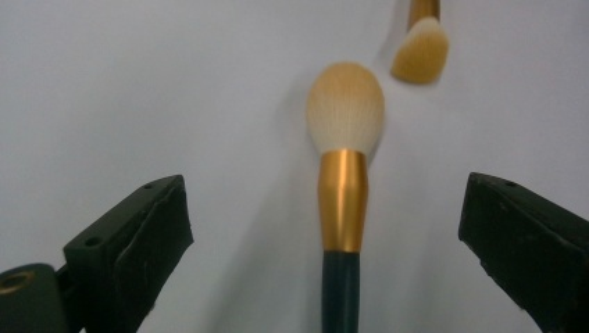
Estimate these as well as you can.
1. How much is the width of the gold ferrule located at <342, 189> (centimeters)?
2.2 centimeters
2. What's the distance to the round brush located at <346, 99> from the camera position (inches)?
5.5 inches
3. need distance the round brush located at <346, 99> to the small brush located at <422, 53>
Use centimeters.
6.8 centimeters
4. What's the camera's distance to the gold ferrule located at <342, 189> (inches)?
5.4 inches
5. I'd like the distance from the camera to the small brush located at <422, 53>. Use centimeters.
17.2 centimeters
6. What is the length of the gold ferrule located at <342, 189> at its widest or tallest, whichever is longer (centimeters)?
4.5 centimeters
